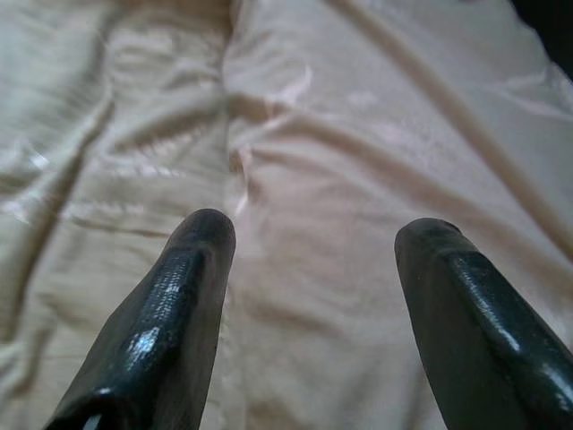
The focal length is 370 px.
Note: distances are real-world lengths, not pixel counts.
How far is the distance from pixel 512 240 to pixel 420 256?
189mm

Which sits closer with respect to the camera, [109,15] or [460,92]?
[460,92]

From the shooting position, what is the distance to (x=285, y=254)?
0.209m

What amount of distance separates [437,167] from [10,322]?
0.303m

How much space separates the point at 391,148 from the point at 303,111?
0.230ft

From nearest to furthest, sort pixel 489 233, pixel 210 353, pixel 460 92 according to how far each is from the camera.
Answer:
1. pixel 210 353
2. pixel 489 233
3. pixel 460 92

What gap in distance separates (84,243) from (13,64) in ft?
0.628

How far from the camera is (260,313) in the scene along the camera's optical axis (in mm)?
201

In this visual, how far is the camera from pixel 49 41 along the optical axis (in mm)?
343

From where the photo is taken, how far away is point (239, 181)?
0.281 meters

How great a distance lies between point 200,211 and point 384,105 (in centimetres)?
23.2

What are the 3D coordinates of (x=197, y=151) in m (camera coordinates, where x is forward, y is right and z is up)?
(0.338, -0.089, 0.062)

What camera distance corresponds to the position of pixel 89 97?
0.328 meters

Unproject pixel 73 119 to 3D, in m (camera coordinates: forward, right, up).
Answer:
(0.308, -0.189, 0.086)

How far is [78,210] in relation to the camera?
0.269 m

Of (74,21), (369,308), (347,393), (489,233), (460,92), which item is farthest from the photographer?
(74,21)

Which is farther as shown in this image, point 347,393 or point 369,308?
point 369,308

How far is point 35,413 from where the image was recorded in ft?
0.679

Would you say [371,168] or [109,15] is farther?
[109,15]

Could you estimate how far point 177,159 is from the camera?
325 millimetres

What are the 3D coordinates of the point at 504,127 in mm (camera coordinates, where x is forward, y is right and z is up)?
(313, 187, 80)

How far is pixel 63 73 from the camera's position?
12.98 inches

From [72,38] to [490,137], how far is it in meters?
0.409
